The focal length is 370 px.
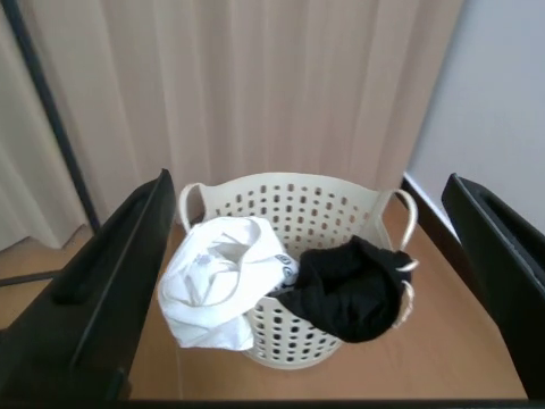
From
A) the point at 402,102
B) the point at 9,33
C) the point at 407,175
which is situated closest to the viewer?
the point at 9,33

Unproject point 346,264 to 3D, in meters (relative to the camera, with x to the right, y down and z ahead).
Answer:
(0.145, 0.115, 0.713)

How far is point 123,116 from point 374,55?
0.681 metres

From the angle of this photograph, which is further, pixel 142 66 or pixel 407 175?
pixel 407 175

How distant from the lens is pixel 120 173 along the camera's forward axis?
3.444ft

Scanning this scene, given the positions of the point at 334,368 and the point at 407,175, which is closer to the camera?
the point at 334,368

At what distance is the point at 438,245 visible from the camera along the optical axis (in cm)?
115.2

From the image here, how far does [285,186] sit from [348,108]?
13.13 inches

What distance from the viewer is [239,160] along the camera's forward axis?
3.527ft

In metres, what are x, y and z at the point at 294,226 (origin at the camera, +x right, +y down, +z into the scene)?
(0.062, 0.060, 1.005)

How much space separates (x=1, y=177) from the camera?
939 mm

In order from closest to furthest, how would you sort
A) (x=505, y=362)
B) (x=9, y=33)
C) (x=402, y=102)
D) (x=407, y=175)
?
(x=9, y=33)
(x=505, y=362)
(x=402, y=102)
(x=407, y=175)

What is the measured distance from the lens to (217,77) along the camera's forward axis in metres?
0.917

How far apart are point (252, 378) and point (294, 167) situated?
626 millimetres

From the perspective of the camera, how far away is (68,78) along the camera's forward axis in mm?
818

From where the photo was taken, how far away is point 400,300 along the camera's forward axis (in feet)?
2.000

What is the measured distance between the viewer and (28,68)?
601mm

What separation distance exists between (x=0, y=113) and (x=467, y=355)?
4.072 ft

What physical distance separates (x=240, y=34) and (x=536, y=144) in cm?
71.1

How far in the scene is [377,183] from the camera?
1.318 m

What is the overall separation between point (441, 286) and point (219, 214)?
2.228ft

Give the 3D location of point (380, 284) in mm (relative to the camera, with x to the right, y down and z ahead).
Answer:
(190, 139, 638)
